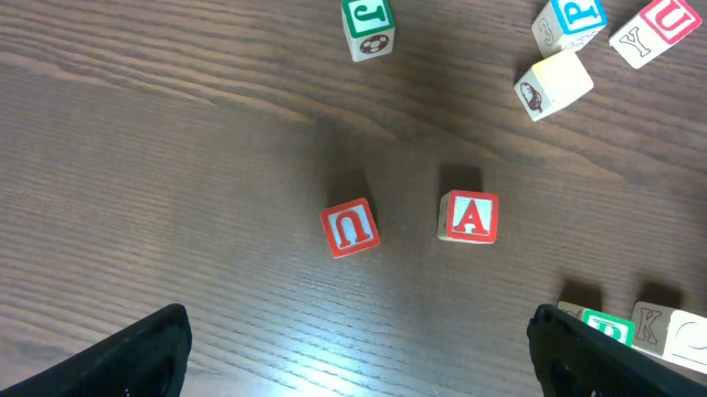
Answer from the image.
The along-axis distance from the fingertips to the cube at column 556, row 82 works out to sixteen centimetres.
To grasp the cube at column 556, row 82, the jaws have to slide right.
